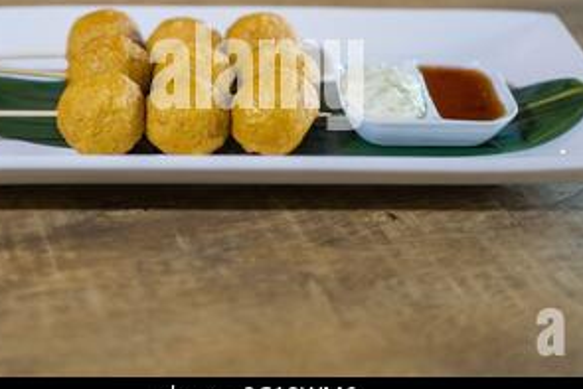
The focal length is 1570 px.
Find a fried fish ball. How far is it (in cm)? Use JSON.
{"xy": [273, 113], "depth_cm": 62.8}
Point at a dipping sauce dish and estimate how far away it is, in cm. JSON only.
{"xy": [441, 101], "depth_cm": 67.9}
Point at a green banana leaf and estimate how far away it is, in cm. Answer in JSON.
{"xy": [319, 143], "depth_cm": 65.6}
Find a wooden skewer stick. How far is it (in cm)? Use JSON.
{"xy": [34, 113], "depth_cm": 66.2}
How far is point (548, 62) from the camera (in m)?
0.718
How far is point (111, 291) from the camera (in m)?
0.579
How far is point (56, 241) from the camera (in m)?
0.603
